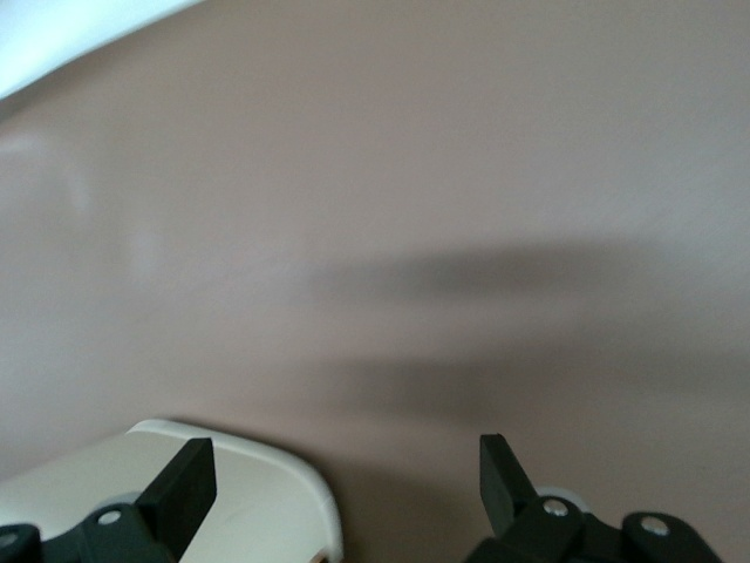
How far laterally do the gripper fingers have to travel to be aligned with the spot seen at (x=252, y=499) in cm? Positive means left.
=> 7.4
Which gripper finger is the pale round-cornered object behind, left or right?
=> The left one
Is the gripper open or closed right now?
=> The gripper is open, with a wide gap between its fingers.
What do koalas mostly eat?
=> Koalas mostly eat eucalyptus leaves.
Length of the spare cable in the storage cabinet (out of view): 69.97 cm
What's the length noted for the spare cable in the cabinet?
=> The spare cable is noted as 69.97 cm long.
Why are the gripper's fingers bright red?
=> They aren't red, the gripper's fingers are black.
